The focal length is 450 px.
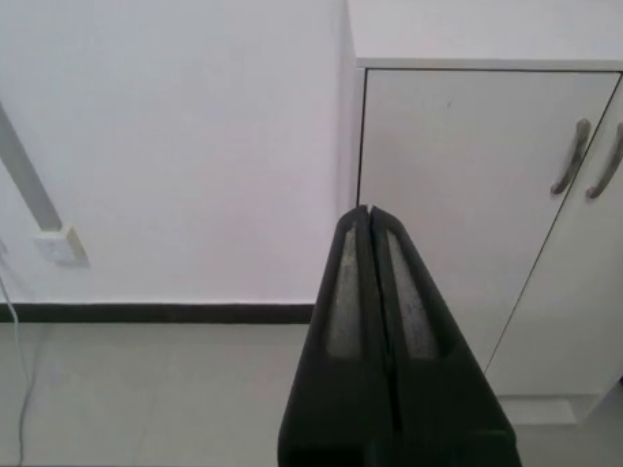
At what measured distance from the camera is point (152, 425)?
0.975 meters

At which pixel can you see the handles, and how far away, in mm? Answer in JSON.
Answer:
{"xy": [574, 155], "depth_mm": 467}

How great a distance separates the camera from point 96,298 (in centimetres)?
111.8

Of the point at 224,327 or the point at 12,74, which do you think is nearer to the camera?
the point at 12,74

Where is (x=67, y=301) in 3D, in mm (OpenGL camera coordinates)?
(-603, -169, -1126)

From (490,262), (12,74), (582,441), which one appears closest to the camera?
(490,262)

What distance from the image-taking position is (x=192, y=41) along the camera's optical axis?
691 millimetres

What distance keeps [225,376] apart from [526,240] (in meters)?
0.755

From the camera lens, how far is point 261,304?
1105 mm

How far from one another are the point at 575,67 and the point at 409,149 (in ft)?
0.557

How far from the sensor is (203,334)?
3.699 feet

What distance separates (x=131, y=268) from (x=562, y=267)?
2.877 ft

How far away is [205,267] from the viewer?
3.391 ft

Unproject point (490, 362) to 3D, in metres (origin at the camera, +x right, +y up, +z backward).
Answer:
(0.316, -0.230, -0.770)

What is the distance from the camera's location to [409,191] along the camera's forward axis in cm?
50.0

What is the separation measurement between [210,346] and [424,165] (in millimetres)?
806

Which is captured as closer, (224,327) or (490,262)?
(490,262)

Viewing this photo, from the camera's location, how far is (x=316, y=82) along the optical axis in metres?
0.725
